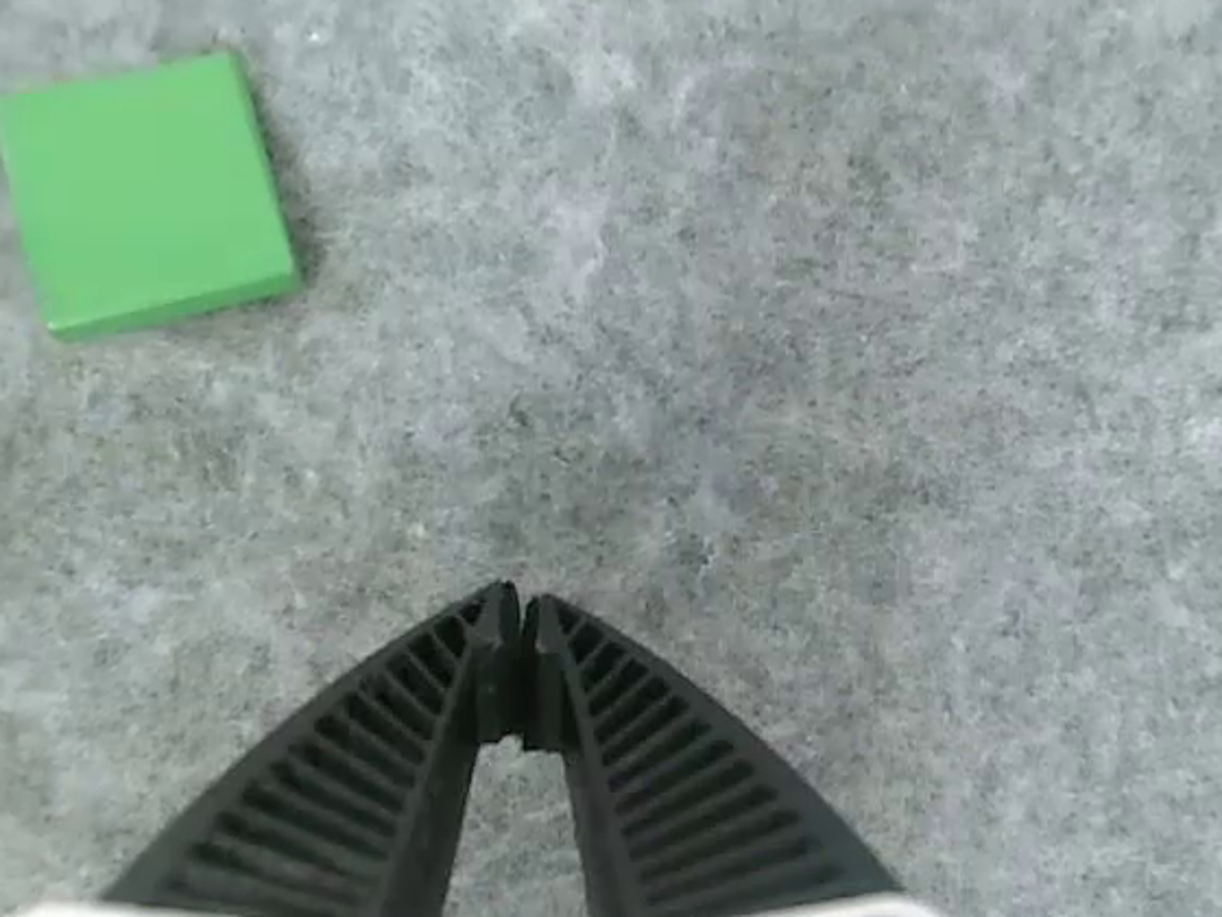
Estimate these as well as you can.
Input: The green square near [140, 191] less wide than 0.08 meters? True or false?
Output: True.
Input: From this vantage point, how far off is the green square near [140, 191]?
Output: 0.142 meters.
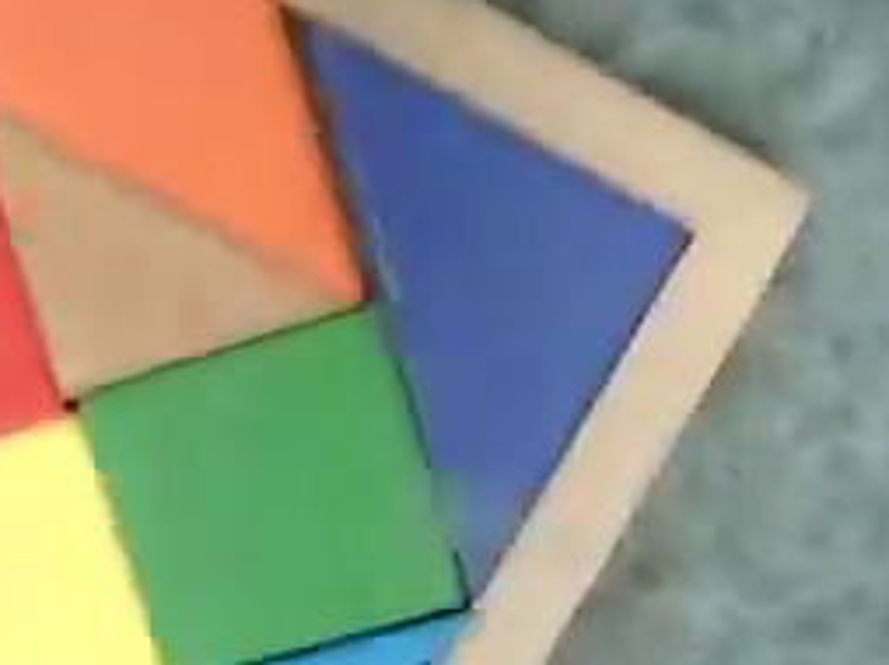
Input: From this vantage point, how far off is the brown triangle near [127, 281]?
Output: 0.163 meters.
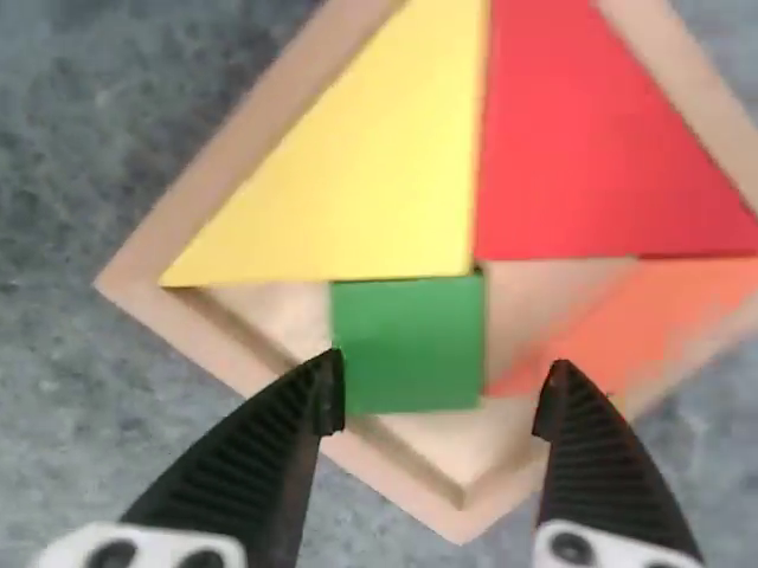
Input: From this vantage point, how far off is the green square near [409, 343]?
Output: 0.132 meters.
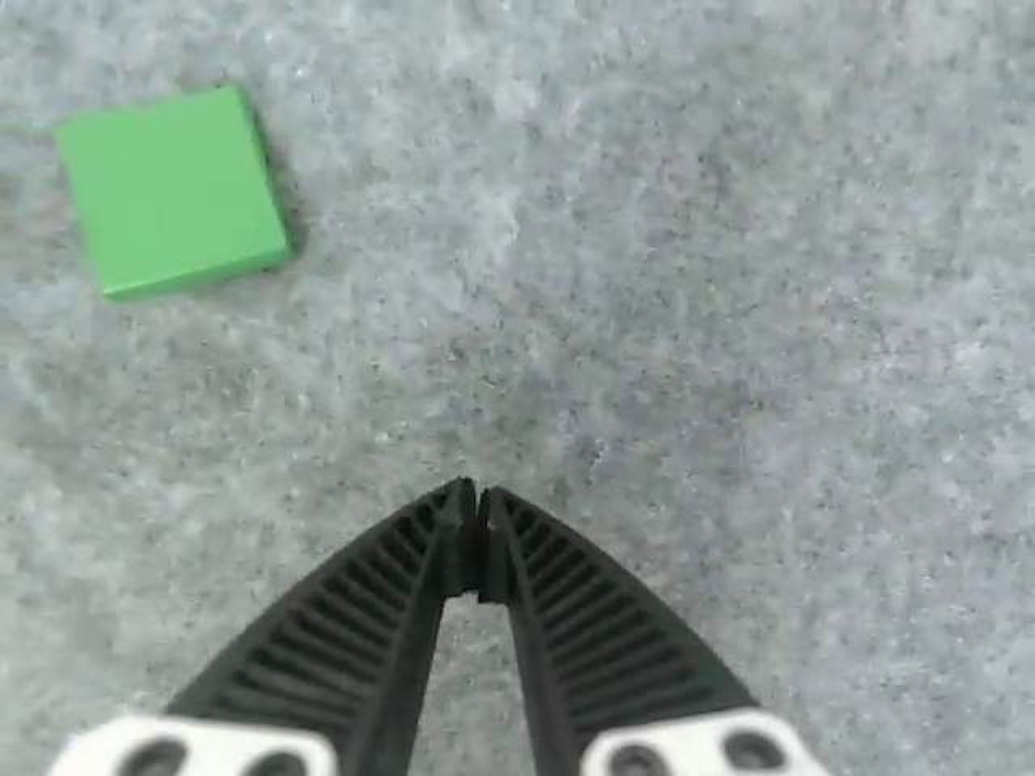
Input: From this vantage point, how far off is the green square near [173, 189]?
Output: 0.142 meters.
